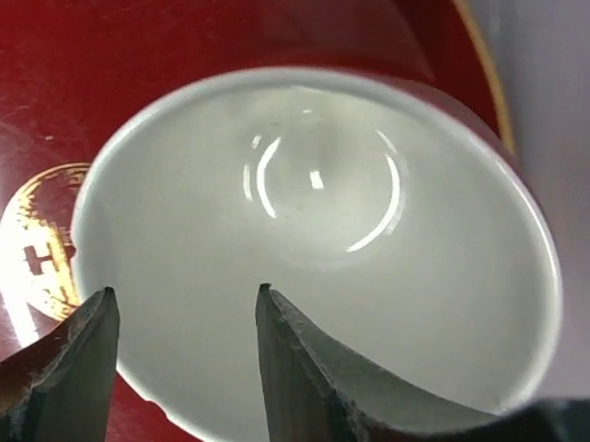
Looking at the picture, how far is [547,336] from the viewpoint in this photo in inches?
5.66

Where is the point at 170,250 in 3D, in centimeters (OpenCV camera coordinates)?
(-3.8, 0.9, 16.8)

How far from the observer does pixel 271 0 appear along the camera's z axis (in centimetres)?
19.0

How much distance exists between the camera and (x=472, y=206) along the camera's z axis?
161 millimetres

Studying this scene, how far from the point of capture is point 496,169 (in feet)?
0.461

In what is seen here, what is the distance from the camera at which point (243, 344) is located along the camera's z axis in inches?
6.70

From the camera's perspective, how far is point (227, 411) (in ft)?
0.506

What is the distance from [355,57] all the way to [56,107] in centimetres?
10.7

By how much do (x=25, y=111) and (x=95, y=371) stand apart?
128 millimetres

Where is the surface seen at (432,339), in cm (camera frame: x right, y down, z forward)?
(3.8, 3.4, 16.8)

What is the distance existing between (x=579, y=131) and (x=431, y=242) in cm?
8.3

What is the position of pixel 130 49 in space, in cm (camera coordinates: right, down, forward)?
(-5.8, -6.0, 18.9)

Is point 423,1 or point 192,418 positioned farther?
point 423,1

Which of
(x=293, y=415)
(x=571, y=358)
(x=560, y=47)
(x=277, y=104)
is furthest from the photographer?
(x=571, y=358)

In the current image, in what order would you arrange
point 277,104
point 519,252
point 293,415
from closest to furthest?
point 293,415 < point 519,252 < point 277,104

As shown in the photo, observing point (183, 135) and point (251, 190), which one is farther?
point (251, 190)

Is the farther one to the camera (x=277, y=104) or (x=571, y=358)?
(x=571, y=358)

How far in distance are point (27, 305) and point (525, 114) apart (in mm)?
203

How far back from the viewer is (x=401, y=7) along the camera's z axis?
0.639ft

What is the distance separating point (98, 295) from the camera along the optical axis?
0.416ft

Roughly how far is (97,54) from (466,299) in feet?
0.467

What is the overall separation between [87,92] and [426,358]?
14.2 cm

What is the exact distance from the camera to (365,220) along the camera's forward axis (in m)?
0.191
